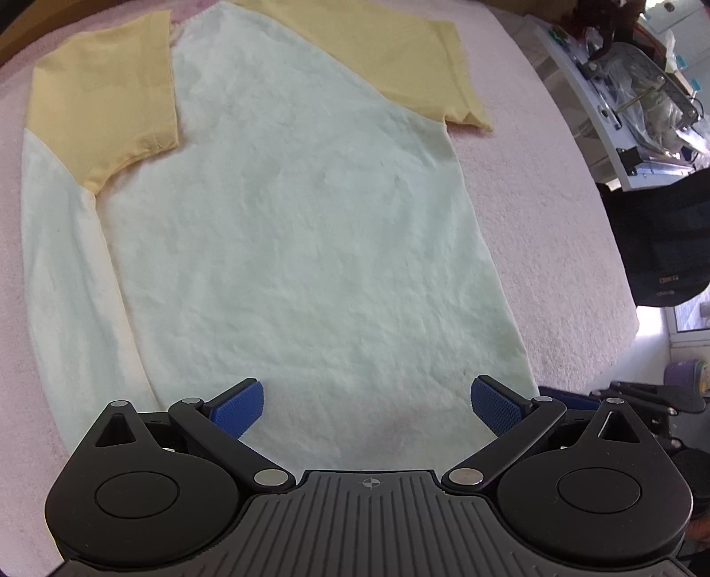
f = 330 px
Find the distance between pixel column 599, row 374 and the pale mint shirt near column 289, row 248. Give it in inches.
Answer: 10.3 inches
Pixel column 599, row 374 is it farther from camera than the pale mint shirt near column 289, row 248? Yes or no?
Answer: yes
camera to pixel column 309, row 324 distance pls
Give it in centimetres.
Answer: 15.8 centimetres
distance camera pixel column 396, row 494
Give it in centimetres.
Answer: 5.5 centimetres
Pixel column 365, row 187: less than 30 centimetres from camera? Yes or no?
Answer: yes
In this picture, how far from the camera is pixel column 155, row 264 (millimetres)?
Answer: 136 millimetres
